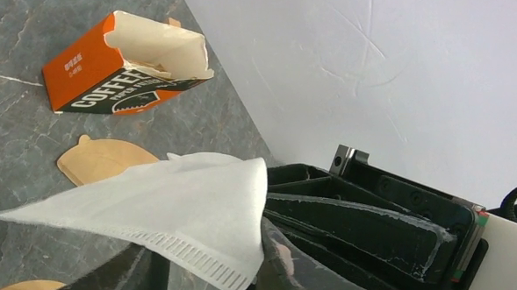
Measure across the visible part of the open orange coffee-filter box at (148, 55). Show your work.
Physical size ~ 18.6 cm
Edge pixels: (45, 84), (205, 40)
Size in the image = sqrt((205 - 45)**2 + (84 - 40)**2) = 166 px
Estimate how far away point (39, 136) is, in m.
0.404
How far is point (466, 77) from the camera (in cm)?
58.2
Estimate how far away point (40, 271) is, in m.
0.375
